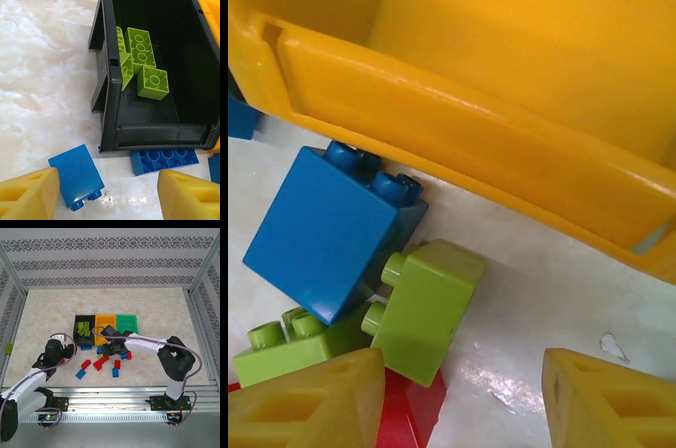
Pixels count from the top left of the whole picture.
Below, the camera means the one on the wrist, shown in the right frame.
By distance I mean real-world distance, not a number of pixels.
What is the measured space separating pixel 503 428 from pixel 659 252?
0.09 m

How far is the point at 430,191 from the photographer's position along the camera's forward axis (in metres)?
0.12

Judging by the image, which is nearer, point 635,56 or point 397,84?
point 397,84

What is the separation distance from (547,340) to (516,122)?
0.259ft

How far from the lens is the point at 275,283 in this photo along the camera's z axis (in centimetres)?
10.4

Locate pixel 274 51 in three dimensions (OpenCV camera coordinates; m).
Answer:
(-0.038, -0.037, 0.079)

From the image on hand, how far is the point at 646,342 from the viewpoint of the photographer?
115mm

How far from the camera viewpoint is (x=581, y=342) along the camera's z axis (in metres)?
0.12

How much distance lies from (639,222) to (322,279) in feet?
0.26

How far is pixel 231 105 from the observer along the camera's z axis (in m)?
0.12

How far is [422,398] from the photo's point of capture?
109 millimetres

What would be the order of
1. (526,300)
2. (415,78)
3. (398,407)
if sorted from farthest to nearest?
1. (526,300)
2. (398,407)
3. (415,78)

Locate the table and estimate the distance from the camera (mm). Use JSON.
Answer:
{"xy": [555, 298], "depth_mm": 120}

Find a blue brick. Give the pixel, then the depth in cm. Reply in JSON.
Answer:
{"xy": [331, 233], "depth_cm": 9.9}

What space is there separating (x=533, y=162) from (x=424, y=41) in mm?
63

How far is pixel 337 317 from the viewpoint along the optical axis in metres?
0.10

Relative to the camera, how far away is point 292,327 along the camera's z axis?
0.379ft

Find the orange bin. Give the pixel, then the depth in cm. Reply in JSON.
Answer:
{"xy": [471, 122], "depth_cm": 7.6}

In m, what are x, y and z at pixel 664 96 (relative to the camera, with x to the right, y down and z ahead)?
(0.062, -0.037, 0.104)
